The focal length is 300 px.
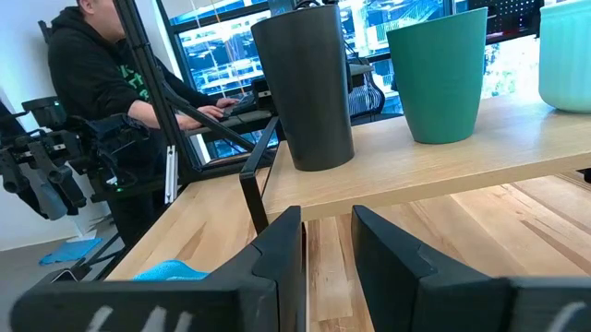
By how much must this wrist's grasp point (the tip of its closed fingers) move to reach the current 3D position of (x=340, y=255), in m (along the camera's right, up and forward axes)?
(0.039, -0.096, 0.277)

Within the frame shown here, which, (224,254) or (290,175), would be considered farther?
(224,254)

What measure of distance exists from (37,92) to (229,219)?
10.202 ft

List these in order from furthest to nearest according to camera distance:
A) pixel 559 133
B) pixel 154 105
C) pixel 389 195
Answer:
pixel 154 105 → pixel 559 133 → pixel 389 195

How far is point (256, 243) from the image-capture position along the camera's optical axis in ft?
0.243

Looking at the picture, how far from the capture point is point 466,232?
0.369 metres

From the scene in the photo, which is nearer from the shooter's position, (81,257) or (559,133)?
(559,133)

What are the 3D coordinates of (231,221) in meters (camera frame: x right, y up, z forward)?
(-0.128, -0.099, 0.541)

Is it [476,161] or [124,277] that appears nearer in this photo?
[476,161]

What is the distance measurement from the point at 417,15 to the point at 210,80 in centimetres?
254.1

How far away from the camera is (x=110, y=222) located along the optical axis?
120.25 inches

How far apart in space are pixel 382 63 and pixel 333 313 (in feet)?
11.821

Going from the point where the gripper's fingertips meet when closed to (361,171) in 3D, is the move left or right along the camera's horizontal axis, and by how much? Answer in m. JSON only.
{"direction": "right", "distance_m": 0.040}

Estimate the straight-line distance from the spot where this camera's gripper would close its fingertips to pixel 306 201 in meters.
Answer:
0.113

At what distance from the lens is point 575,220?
1.130 feet

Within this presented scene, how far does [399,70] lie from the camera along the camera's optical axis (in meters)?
0.259

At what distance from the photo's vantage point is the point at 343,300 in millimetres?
318

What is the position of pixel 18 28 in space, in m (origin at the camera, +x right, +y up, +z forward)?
(-2.466, 1.208, 2.590)

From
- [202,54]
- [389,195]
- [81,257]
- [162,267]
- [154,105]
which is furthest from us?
[202,54]

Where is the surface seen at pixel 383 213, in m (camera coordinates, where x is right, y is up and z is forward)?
(0.123, -0.070, 0.452)

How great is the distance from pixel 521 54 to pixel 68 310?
362.6 centimetres

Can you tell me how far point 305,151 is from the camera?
270mm

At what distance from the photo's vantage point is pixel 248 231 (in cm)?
49.5

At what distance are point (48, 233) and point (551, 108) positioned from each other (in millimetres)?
3826

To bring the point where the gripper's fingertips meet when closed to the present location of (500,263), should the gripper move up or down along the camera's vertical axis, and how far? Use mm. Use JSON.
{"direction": "down", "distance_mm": 83}

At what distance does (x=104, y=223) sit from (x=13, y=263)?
730 millimetres

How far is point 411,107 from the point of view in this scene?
26.8cm
